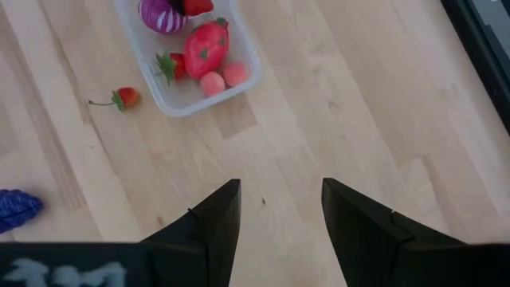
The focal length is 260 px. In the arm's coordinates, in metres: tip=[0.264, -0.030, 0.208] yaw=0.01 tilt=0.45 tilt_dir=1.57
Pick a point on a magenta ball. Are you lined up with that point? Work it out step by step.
Magenta ball: at (160, 16)
Spot straight below the gripper: (263, 175)
Offset right in the picture ≈ -0.118 m
Offset up in the picture ≈ 0.180 m
Picture right, in the arm's axes = (cos(yaw), sin(yaw)) = (cos(0.01), sin(0.01)) = (1.000, 0.010)
Picture up, in the arm's axes = (-sin(yaw), cos(yaw)) = (-0.010, 1.000)
Move = offset right * picture right + offset up * picture up = -0.118 * (1.000, 0.010) + 0.180 * (-0.010, 1.000) = (-0.120, 0.179) m
New position = tip + move = (0.264, -0.030) + (-0.120, 0.179) = (0.144, 0.149) m
Length of the move = sqrt((-0.120)^2 + 0.179^2) = 0.216 m
Lined up (within 0.02 m)? 0.216 >= 0.02, so no
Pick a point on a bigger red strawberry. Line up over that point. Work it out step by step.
Bigger red strawberry: at (205, 45)
Spot straight below the gripper: (263, 175)
Offset right in the picture ≈ -0.067 m
Offset up in the picture ≈ 0.146 m
Picture right, in the arm's axes = (cos(yaw), sin(yaw)) = (cos(0.01), sin(0.01)) = (1.000, 0.010)
Picture up, in the arm's axes = (-sin(yaw), cos(yaw)) = (-0.010, 1.000)
Move = offset right * picture right + offset up * picture up = -0.067 * (1.000, 0.010) + 0.146 * (-0.010, 1.000) = (-0.068, 0.145) m
New position = tip + move = (0.264, -0.030) + (-0.068, 0.145) = (0.196, 0.115) m
Length of the move = sqrt((-0.068)^2 + 0.145^2) = 0.160 m
Lined up before moving (within 0.02 m)? 0.160 >= 0.02, so no
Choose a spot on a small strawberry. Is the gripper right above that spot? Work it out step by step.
Small strawberry: at (126, 95)
Spot straight below the gripper: (263, 175)
Offset right in the picture ≈ -0.168 m
Offset up in the picture ≈ 0.097 m
Picture right, in the arm's axes = (cos(yaw), sin(yaw)) = (cos(0.01), sin(0.01)) = (1.000, 0.010)
Picture up, in the arm's axes = (-sin(yaw), cos(yaw)) = (-0.010, 1.000)
Move = offset right * picture right + offset up * picture up = -0.168 * (1.000, 0.010) + 0.097 * (-0.010, 1.000) = (-0.169, 0.095) m
New position = tip + move = (0.264, -0.030) + (-0.169, 0.095) = (0.095, 0.065) m
Length of the move = sqrt((-0.169)^2 + 0.095^2) = 0.194 m
Lined up (within 0.02 m)? 0.194 >= 0.02, so no
